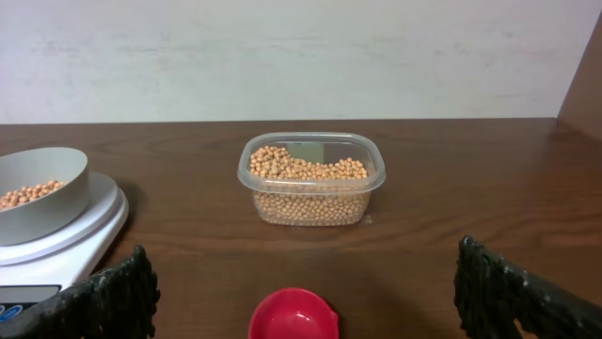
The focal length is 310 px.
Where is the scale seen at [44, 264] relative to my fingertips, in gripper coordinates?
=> Left 235 mm, down 125 mm and forward 143 mm.
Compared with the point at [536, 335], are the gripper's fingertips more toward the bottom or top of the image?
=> Top.
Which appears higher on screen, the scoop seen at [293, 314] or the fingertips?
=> The fingertips.
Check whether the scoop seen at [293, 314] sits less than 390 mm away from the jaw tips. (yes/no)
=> Yes.
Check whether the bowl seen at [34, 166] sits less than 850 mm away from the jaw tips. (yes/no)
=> Yes.
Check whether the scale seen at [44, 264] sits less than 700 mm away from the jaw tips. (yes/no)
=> Yes.
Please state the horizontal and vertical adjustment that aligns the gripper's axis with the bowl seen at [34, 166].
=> Left 293 mm and down 66 mm.
